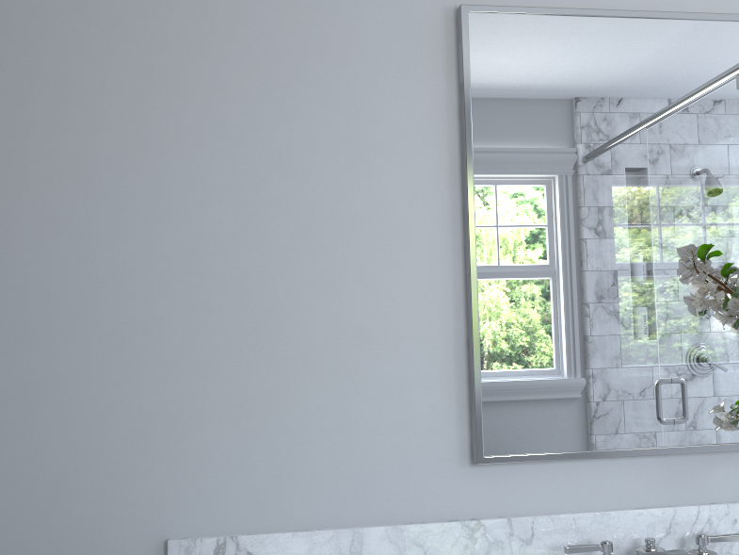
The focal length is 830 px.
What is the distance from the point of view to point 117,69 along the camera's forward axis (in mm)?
1725

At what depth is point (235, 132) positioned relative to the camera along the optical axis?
5.71ft

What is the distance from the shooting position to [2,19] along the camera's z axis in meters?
1.71

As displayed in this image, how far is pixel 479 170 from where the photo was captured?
69.4 inches

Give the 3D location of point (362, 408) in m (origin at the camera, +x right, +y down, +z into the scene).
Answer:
(-0.01, 0.27, 1.73)

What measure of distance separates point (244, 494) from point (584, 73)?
1.14 meters

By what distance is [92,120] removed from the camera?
5.62 ft

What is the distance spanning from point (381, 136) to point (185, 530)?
2.92ft

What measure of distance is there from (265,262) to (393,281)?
0.27 meters

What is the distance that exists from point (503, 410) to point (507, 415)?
0.5 inches

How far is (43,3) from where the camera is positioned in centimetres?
172

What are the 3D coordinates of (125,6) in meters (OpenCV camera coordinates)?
(-0.50, -0.56, 1.74)

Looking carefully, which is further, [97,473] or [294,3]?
[294,3]

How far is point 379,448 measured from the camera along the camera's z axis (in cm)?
172

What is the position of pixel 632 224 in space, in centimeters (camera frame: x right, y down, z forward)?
(57, -11, 179)

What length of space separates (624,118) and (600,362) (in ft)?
1.76

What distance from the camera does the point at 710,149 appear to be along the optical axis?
5.97 ft

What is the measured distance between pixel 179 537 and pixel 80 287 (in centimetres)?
53

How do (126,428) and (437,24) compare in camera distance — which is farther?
(437,24)

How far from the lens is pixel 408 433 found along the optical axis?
1733mm

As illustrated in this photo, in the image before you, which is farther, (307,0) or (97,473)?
(307,0)
